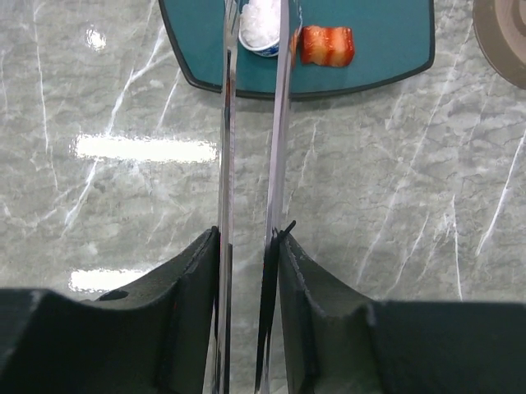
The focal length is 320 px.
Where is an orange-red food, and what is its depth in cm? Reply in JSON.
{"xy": [325, 45], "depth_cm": 20.2}
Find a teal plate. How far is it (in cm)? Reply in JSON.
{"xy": [393, 30], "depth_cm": 22.1}
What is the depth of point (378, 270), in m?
0.234
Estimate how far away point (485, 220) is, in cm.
24.5
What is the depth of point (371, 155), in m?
0.235
